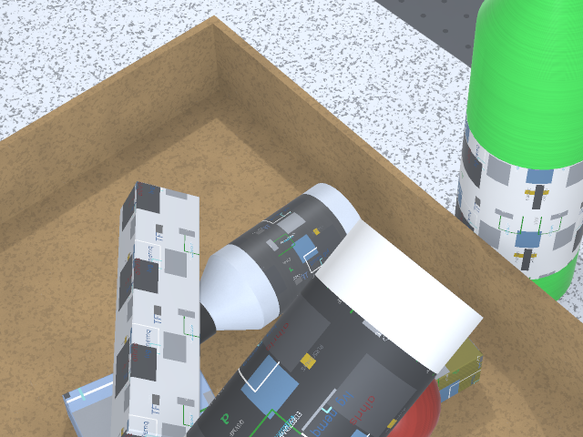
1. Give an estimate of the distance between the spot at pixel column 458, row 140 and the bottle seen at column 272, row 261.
Close to 219 mm.
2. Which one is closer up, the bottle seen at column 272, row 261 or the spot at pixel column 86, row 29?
The bottle seen at column 272, row 261 is closer.
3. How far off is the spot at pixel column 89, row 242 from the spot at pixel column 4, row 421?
approx 154 mm
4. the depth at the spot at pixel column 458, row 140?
It's about 1058 mm away.
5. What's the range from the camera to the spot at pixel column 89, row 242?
I'd say 1002 mm.
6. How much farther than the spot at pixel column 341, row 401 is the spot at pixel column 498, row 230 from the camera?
Looks like 165 mm.
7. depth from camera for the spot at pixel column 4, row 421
Depth: 912 mm.
